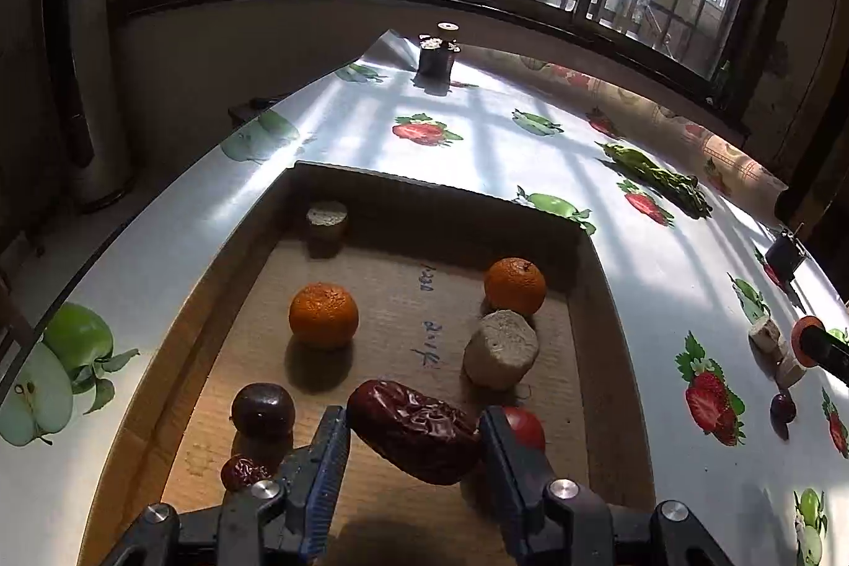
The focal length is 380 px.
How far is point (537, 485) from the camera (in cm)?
8.0
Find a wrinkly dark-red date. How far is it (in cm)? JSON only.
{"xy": [432, 439], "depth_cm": 11.1}
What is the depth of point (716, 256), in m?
0.338
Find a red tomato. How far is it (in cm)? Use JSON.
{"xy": [525, 425], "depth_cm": 14.6}
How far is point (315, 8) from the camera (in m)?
0.950
